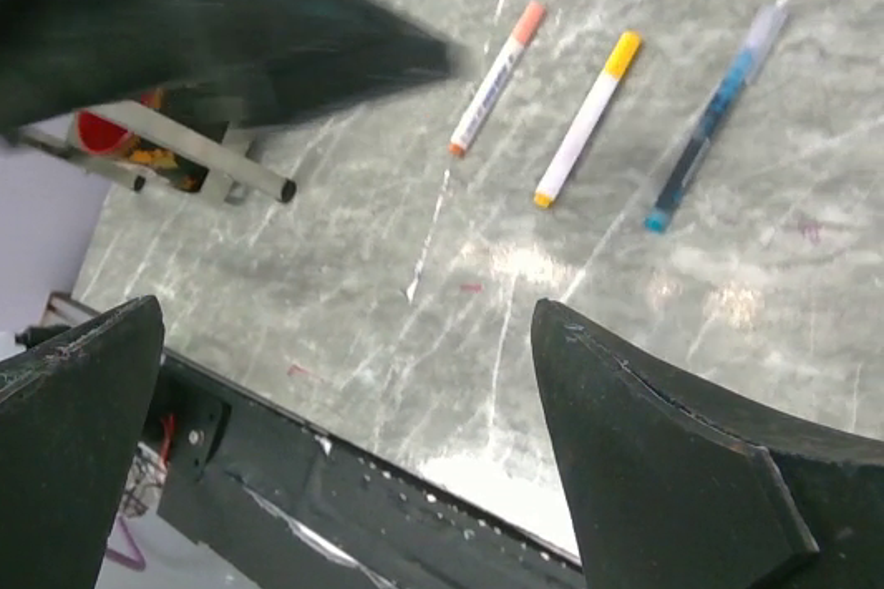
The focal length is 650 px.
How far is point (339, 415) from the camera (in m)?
0.485
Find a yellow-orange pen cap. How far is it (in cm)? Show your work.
Location: (621, 58)
Edges: (610, 75), (634, 34)
Size in the image = √((634 − 610)² + (75 − 34)²) = 48 px
True size ≈ 2.9 cm
Depth = focal length × true size ÷ size in the image = 650 × 2.9 ÷ 48 = 39.3 cm
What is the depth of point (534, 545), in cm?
36.9
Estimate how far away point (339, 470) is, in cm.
46.9
